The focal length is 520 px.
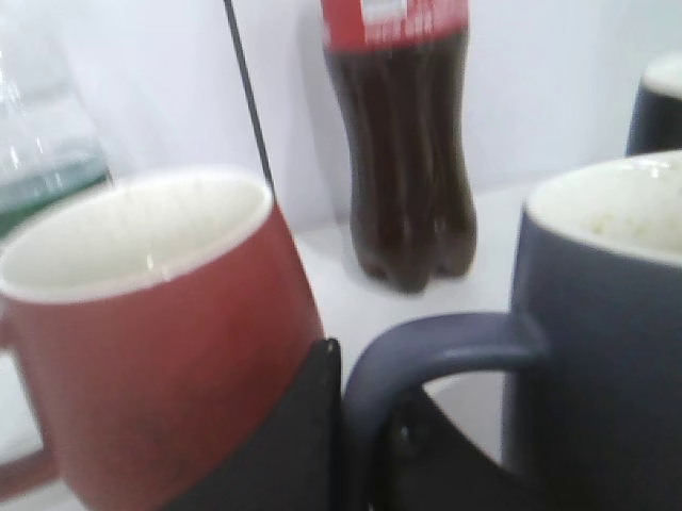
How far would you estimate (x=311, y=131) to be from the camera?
310 millimetres

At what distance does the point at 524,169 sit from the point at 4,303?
11.91 inches

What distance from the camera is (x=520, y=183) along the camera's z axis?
0.343 m

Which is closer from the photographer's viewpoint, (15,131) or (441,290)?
(15,131)

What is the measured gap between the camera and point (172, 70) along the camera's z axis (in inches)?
11.12

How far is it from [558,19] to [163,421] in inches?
11.89

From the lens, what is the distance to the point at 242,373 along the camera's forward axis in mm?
135

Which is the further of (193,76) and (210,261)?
(193,76)

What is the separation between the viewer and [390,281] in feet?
0.816

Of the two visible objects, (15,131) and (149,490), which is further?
(15,131)

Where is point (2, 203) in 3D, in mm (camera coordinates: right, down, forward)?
(-131, -13, 205)

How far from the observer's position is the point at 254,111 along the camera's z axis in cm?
30.0

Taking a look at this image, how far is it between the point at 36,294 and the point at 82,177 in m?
0.107

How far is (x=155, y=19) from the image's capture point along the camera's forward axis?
0.270 m

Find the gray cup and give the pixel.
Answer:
[609,318]

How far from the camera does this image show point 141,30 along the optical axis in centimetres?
27.1

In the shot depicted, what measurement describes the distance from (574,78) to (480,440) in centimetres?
24.7

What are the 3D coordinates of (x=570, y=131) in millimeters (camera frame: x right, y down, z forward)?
(148, -69, 341)
